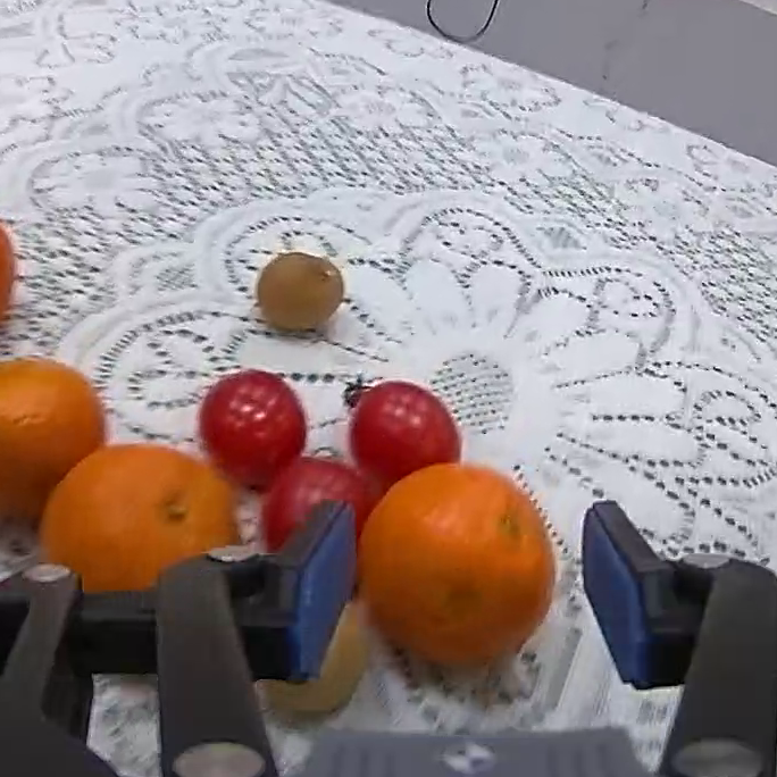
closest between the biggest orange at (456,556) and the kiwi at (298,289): biggest orange
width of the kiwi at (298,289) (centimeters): 2.8
